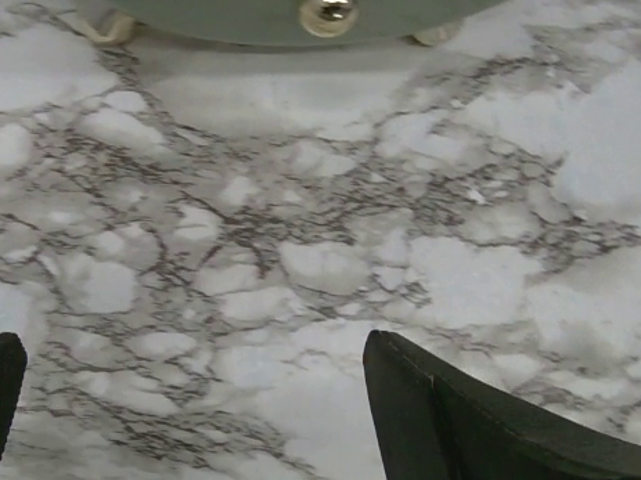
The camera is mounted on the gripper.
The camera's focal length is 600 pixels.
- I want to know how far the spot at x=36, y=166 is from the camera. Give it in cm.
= 22.9
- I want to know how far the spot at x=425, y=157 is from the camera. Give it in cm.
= 29.1
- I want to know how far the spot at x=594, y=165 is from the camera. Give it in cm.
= 32.2
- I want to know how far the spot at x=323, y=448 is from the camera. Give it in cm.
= 23.6
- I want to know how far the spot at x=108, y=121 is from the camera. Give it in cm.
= 24.4
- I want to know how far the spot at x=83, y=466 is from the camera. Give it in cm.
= 20.3
